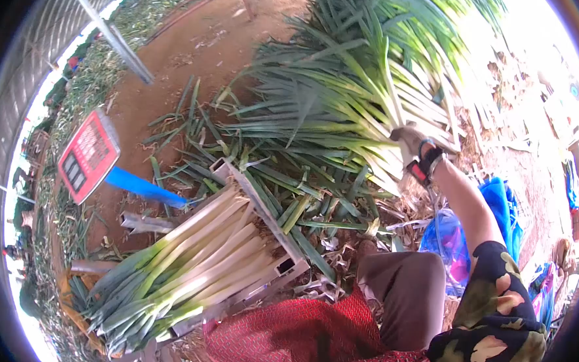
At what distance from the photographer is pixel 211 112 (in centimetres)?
108.4

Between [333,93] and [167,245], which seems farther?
[333,93]

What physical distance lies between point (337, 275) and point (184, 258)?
1.862 feet

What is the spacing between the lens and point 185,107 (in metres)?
1.155

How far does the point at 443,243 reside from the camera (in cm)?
47.0

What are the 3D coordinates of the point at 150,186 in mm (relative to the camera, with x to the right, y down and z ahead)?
(-514, 20, 616)

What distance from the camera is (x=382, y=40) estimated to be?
0.492 meters

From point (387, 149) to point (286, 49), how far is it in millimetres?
653

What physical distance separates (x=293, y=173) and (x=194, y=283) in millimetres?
582

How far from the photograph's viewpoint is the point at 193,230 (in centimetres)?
50.6

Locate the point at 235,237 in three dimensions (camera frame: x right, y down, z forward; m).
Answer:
(-0.140, 0.147, 0.494)

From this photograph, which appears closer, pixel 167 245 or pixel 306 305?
pixel 167 245

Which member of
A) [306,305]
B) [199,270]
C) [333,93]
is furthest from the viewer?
[333,93]

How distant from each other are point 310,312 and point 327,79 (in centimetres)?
80.8

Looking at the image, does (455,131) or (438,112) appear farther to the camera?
(438,112)

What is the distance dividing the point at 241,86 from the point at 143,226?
0.968 m

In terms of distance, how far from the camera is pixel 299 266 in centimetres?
51.5

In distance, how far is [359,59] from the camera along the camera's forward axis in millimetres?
561

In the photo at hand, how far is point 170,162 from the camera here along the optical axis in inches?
40.48

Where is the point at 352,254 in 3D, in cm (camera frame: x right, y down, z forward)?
(25.3, 29.5, 74.7)

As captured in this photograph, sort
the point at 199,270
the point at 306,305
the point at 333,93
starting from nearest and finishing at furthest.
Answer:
the point at 199,270 → the point at 306,305 → the point at 333,93

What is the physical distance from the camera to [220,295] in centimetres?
45.8

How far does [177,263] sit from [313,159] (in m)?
0.658
